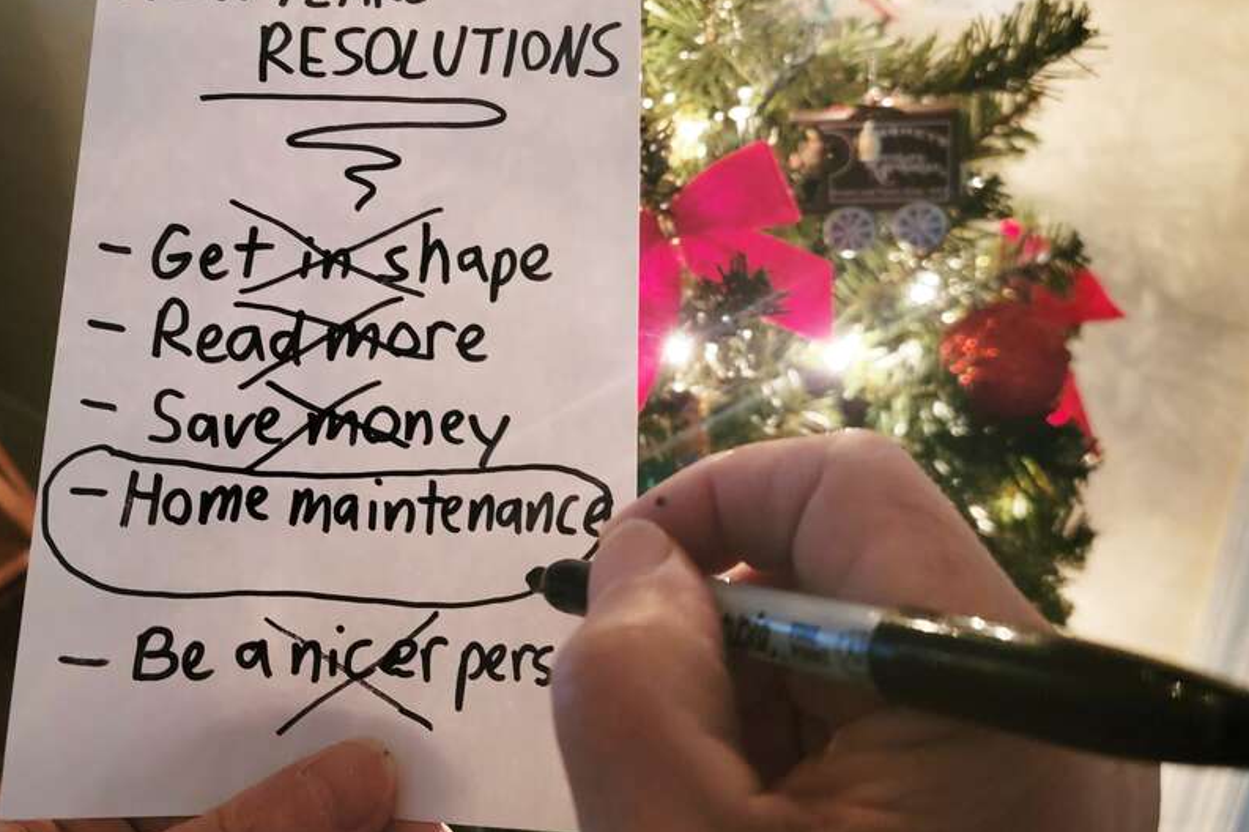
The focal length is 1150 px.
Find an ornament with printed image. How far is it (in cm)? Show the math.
Location: (879, 172)
Opposite edges: (789, 161), (956, 182)
Apparent size = √((956 - 789)² + (182 - 161)²) = 168 px
True size ≈ 6.3 cm
Distance from the camera = focal length · true size / apparent size = 1150 · 6.3 / 168 = 43.1 cm
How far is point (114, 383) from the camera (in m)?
0.314
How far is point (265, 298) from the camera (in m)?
0.316
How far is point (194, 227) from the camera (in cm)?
31.7
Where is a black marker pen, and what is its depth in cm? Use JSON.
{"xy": [996, 678], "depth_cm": 21.4}
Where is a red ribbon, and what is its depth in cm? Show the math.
Location: (719, 245)
Opposite edges: (637, 366), (793, 193)
Apparent size = √((793 - 637)² + (366 - 193)²) = 233 px
True size ≈ 8.2 cm
Distance from the camera = focal length · true size / apparent size = 1150 · 8.2 / 233 = 40.5 cm
